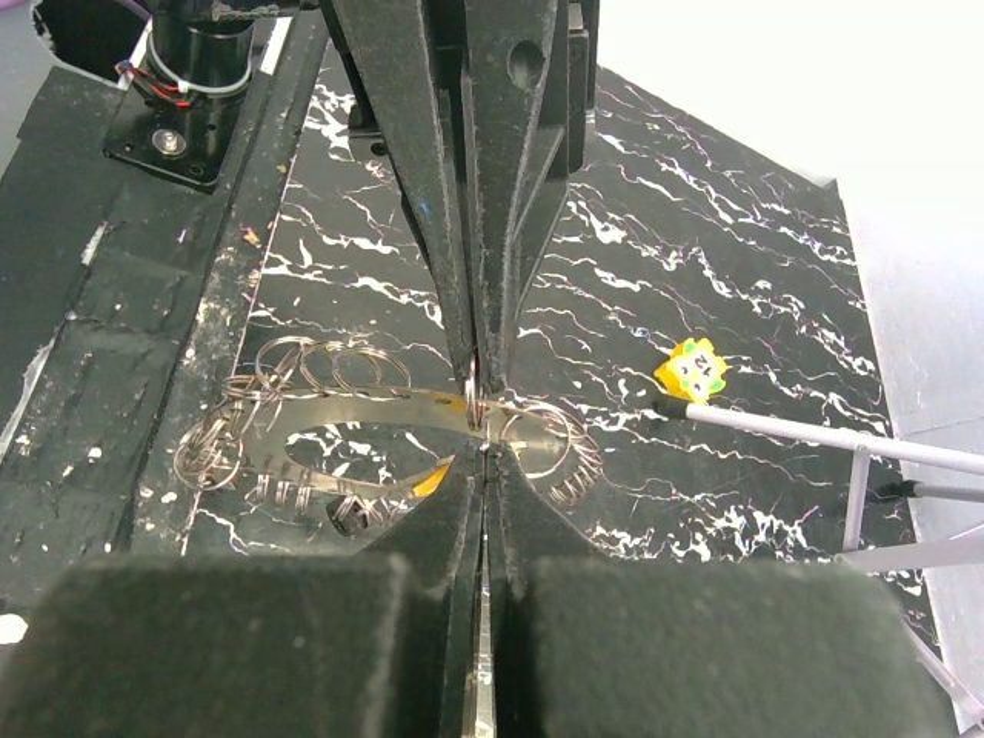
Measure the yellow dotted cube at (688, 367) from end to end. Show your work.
Physical size ~ 5.6 cm
Edge pixels: (673, 349), (713, 396)
Apparent size = sqrt((713 - 673)**2 + (396 - 349)**2) = 62 px
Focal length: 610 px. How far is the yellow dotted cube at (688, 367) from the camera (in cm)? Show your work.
Depth = focal length * physical size / apparent size = 610 * 5.6 / 62 = 55.1 cm
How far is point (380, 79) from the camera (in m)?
0.135
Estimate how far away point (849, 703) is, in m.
0.029
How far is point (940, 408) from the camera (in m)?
0.667
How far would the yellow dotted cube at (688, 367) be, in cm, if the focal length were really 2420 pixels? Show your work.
Depth = focal length * physical size / apparent size = 2420 * 5.6 / 62 = 218.6 cm
